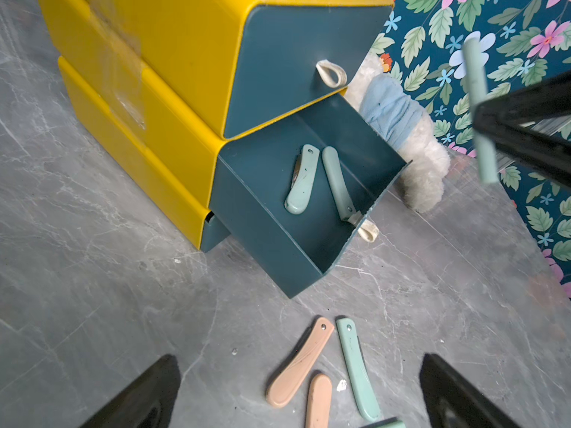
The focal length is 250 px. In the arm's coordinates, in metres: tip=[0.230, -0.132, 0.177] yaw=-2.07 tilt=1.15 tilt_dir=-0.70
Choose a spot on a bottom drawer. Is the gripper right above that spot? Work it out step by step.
Bottom drawer: at (298, 246)
Going straight down, the gripper lands at: (225, 397)
Error right in the picture: about 0.009 m
Error up in the picture: about 0.071 m
Picture right, in the arm's axes = (cos(yaw), sin(yaw)) = (cos(-2.07), sin(-2.07)) = (-0.479, -0.878)
Picture up, in the arm's axes = (-sin(yaw), cos(yaw)) = (0.878, -0.479)
Move = error right * picture right + error up * picture up = 0.009 * (-0.479, -0.878) + 0.071 * (0.878, -0.479) = (0.058, -0.042) m
New position = tip + move = (0.230, -0.132) + (0.058, -0.042) = (0.288, -0.174) m
Length of the move = sqrt(0.058^2 + (-0.042)^2) = 0.072 m
Lined up (within 0.02 m)? 0.072 >= 0.02, so no
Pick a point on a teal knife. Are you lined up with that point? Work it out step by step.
Teal knife: at (367, 404)
Going straight down, the gripper lands at: (225, 397)
Error right in the picture: about 0.144 m
Error up in the picture: about -0.002 m
Picture right, in the arm's axes = (cos(yaw), sin(yaw)) = (cos(-2.07), sin(-2.07)) = (-0.479, -0.878)
Picture up, in the arm's axes = (-sin(yaw), cos(yaw)) = (0.878, -0.479)
Move = error right * picture right + error up * picture up = 0.144 * (-0.479, -0.878) + (-0.002) * (0.878, -0.479) = (-0.071, -0.125) m
New position = tip + move = (0.230, -0.132) + (-0.071, -0.125) = (0.159, -0.257) m
Length of the move = sqrt((-0.071)^2 + (-0.125)^2) = 0.144 m
Lined up (within 0.02 m)? 0.144 >= 0.02, so no
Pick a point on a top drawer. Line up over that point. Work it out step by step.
Top drawer: at (235, 53)
Going straight down, the gripper lands at: (225, 397)
Error right in the picture: about -0.053 m (as if seen from straight overhead; perspective puts the point's pixel right of the landing spot)
Error up in the picture: about 0.114 m
Picture right, in the arm's axes = (cos(yaw), sin(yaw)) = (cos(-2.07), sin(-2.07)) = (-0.479, -0.878)
Picture up, in the arm's axes = (-sin(yaw), cos(yaw)) = (0.878, -0.479)
Move = error right * picture right + error up * picture up = -0.053 * (-0.479, -0.878) + 0.114 * (0.878, -0.479) = (0.125, -0.008) m
New position = tip + move = (0.230, -0.132) + (0.125, -0.008) = (0.355, -0.140) m
Length of the move = sqrt(0.125^2 + (-0.008)^2) = 0.125 m
Lined up before the move (within 0.02 m)? 0.125 >= 0.02, so no
